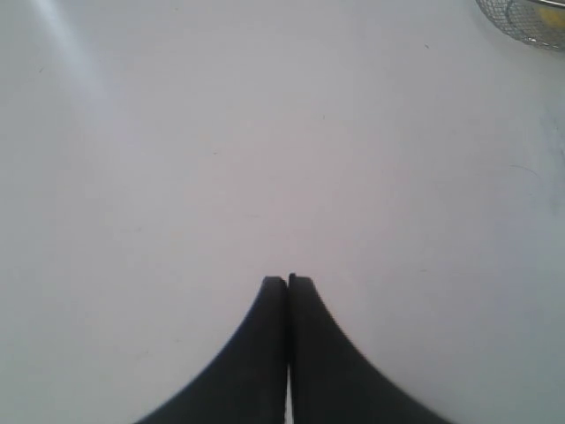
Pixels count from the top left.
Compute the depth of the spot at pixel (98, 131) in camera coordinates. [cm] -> 35.4 centimetres from the camera.
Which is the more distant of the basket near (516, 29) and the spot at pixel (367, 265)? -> Probably the basket near (516, 29).
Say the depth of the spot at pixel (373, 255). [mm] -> It's 247 millimetres away.
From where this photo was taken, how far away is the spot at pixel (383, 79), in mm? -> It's about 356 millimetres away.
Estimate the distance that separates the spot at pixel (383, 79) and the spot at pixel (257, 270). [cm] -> They're about 20.0 centimetres apart.
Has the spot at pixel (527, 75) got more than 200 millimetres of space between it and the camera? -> Yes
